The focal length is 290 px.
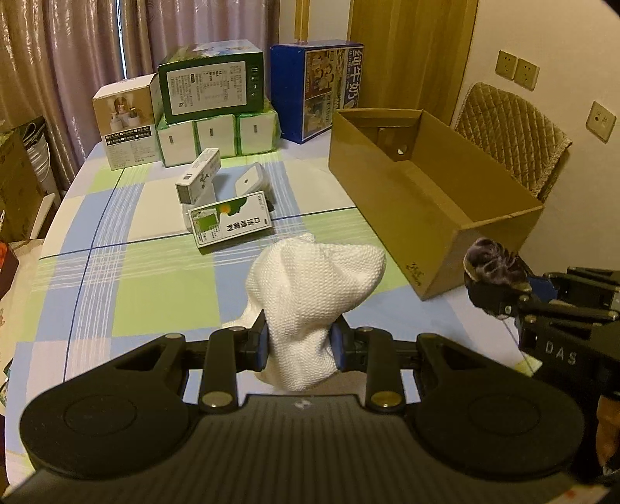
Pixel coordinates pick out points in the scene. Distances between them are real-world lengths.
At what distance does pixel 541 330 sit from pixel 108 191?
0.671 meters

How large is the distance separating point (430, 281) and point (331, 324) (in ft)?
0.814

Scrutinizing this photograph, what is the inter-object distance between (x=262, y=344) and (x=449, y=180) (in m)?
0.541

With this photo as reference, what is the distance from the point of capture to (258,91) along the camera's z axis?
0.507 m

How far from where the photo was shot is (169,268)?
38.0 centimetres

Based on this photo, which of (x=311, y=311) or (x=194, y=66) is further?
(x=194, y=66)

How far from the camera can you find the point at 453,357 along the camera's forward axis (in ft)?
0.261

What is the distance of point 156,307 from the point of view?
0.333 meters

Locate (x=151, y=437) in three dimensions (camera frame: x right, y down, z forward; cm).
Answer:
(-3.0, 3.8, 4.3)

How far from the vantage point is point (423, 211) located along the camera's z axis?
31.7 centimetres

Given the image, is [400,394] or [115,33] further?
[115,33]

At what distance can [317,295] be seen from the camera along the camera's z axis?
123 mm

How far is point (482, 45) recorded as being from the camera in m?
0.689

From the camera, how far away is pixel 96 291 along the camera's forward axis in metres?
0.338

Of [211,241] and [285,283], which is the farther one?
[211,241]

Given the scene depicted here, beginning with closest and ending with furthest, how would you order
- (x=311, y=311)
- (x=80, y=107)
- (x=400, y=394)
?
(x=400, y=394) < (x=311, y=311) < (x=80, y=107)

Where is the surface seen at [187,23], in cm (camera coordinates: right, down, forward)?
(-56.7, -109.8, 103.0)

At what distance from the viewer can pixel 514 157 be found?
2.246ft

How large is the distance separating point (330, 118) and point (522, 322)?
0.678 meters

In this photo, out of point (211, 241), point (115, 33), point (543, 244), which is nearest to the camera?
point (211, 241)

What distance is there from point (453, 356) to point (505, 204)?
0.440 m

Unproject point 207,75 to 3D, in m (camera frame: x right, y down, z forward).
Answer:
(-0.177, -0.319, 0.452)

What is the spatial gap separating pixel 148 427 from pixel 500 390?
0.083 meters
